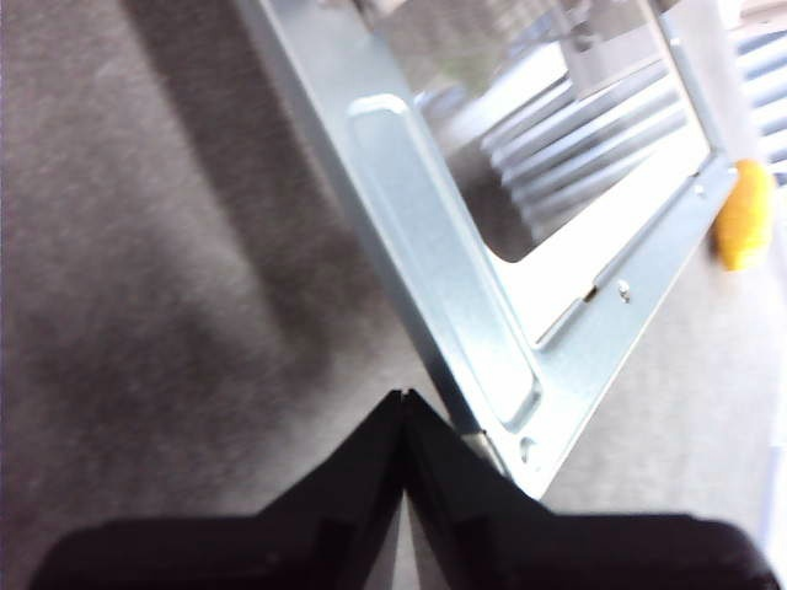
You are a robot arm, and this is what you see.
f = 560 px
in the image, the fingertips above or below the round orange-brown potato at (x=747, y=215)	Below
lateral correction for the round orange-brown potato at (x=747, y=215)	Right
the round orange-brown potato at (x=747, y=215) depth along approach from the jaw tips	33.8 centimeters
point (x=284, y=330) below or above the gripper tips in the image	Above
